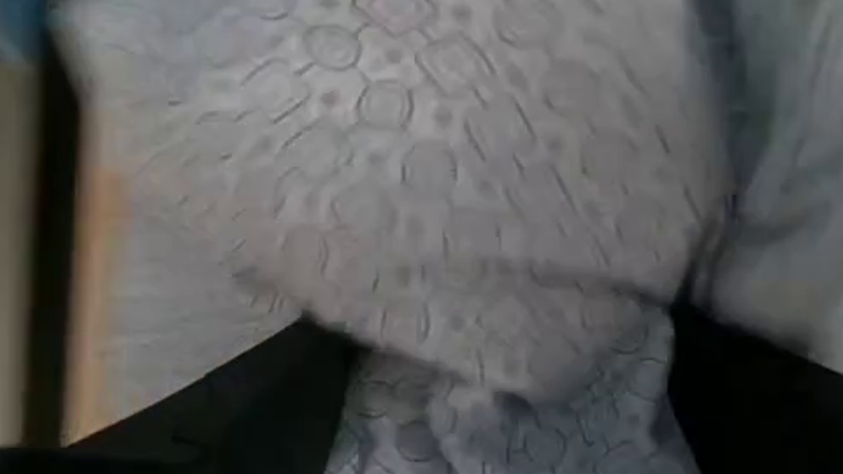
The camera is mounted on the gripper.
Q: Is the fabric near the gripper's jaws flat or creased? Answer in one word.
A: Creased
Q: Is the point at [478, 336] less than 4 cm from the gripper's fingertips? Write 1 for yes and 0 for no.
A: 1
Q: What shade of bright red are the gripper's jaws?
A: They aren't red; they're black.
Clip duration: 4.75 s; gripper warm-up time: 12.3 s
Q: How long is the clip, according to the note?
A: The clip lasts 4.75 s.
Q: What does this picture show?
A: A blurry close-up shows pale fabric with a pattern of rounded shapes and lines between two black gripper jaws, with more pale cloth at the right.
